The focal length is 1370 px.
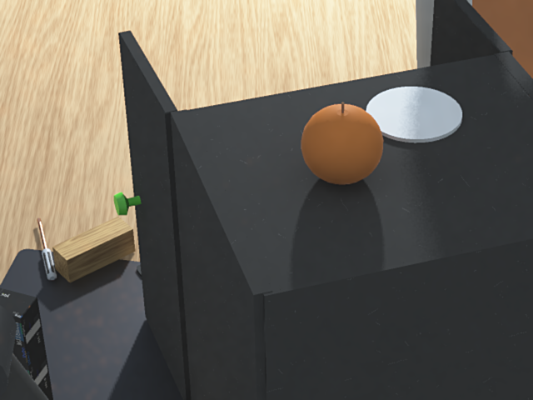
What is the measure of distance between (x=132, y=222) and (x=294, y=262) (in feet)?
2.494

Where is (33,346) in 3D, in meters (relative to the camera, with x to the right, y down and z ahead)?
(-0.256, 0.160, 1.509)

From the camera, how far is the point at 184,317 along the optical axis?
60.07 inches

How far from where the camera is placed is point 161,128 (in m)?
1.389

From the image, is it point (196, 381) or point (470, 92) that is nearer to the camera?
point (470, 92)

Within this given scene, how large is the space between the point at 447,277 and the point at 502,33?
193.5 centimetres

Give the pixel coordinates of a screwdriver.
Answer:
(47, 256)

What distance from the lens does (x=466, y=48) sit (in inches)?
60.09

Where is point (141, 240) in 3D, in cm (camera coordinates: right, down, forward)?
(-15.0, 4.8, 164.4)

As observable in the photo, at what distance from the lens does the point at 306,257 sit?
46.35 inches

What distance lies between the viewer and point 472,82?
1395 mm

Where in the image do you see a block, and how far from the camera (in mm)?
(93, 249), 1796 mm

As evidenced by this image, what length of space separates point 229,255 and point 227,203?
5.6cm

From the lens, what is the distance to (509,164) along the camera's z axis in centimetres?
128.0

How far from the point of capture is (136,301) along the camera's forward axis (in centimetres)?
176.6

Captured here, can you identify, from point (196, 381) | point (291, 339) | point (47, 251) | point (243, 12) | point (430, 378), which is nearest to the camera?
point (291, 339)

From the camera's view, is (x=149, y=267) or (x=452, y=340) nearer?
(x=452, y=340)

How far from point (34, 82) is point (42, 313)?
1.856 ft

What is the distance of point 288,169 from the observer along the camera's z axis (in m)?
1.280
